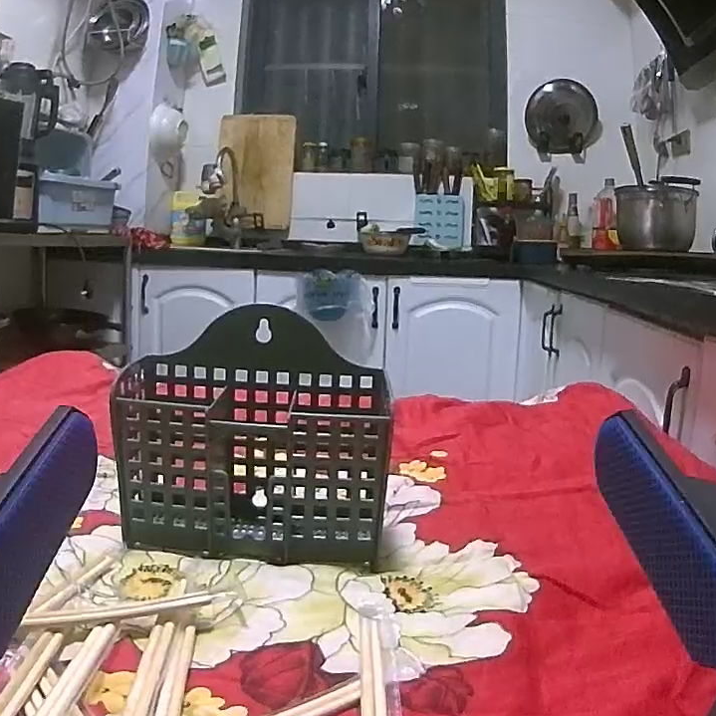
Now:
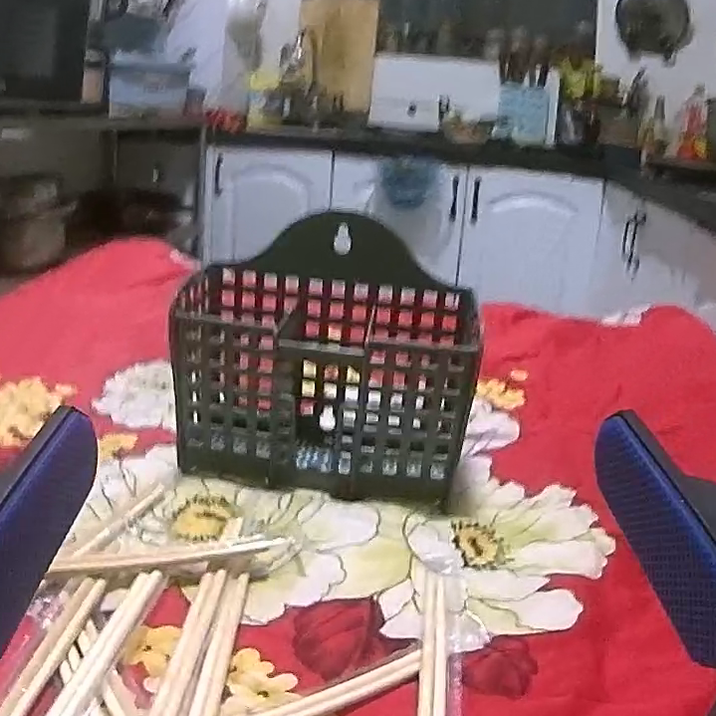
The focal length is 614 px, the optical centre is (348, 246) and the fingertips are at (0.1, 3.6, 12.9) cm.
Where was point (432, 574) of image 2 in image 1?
[366, 619]
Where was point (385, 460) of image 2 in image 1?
[315, 527]
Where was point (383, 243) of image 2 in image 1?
[302, 332]
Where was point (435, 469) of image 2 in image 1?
[362, 532]
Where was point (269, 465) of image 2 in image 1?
[207, 537]
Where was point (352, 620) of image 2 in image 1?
[294, 661]
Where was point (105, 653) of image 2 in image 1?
[66, 693]
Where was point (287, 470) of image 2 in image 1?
[224, 541]
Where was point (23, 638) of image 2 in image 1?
out of view
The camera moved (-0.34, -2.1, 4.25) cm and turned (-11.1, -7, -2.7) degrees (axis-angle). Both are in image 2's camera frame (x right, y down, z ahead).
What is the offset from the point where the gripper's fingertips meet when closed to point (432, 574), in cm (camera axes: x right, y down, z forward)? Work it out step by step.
In image 1: (366, 619)
Lens distortion: too large to triangulate
Estimated depth ≈ 27.8 cm
Right of the camera ≈ 4.3 cm
Down from the camera ≈ 16.7 cm
From the fingertips = (right, down, depth) − fingertips = (4.3, 16.7, 27.8) − (0.1, 3.6, 12.9) = (4.2, 13.1, 14.9) cm
Between the fingers? no
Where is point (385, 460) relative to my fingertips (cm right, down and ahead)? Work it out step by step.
In image 1: (315, 527)
Lens distortion: too large to triangulate
Estimated depth ≈ 34.6 cm
Right of the camera ≈ 2.2 cm
Down from the camera ≈ 12.6 cm
From the fingertips = (right, down, depth) − fingertips = (2.2, 12.6, 34.6) − (0.1, 3.6, 12.9) = (2.1, 9.0, 21.7) cm
Between the fingers? no
